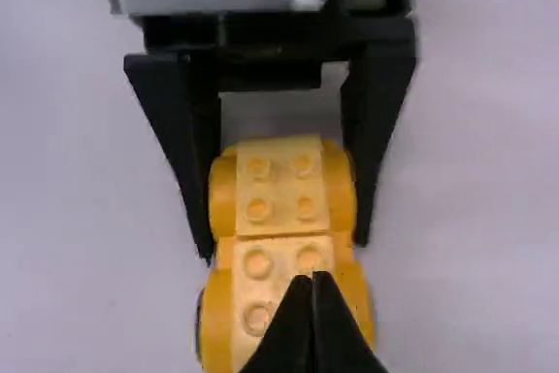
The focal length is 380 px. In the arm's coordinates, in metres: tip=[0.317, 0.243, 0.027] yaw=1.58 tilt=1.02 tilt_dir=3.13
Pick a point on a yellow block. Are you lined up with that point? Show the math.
Yellow block: at (281, 191)
Where the gripper would land if it went straight down: (308, 331)
Offset right in the image ≈ -0.011 m
Offset up in the image ≈ 0.041 m
Image right, in the arm's axes = (cos(yaw), sin(yaw)) = (cos(1.58), sin(1.58)) = (-0.009, 1.000)
Image up, in the arm's axes = (-sin(yaw), cos(yaw)) = (-1.000, -0.009)
Move = offset right × image right + offset up × image up = -0.011 × (-0.009, 1.000) + 0.041 × (-1.000, -0.009) = (-0.041, -0.011) m
Target = tip + move = (0.317, 0.243) + (-0.041, -0.011) = (0.276, 0.232) m
Distance to move = √((-0.041)² + (-0.011)²) = 0.042 m
Lined up (within 0.02 m)? 0.042 ≥ 0.02, so no
